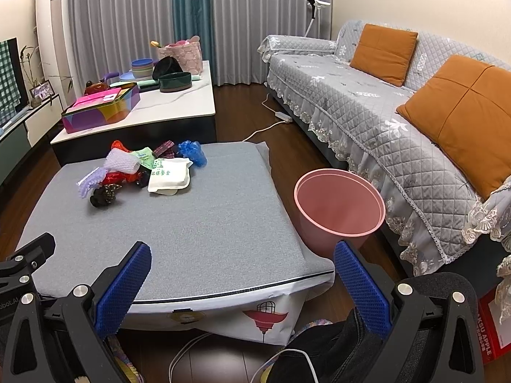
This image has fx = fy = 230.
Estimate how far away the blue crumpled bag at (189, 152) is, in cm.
60.8
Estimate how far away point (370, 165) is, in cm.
69.3
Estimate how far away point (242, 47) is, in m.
2.06
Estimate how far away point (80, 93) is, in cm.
171.5
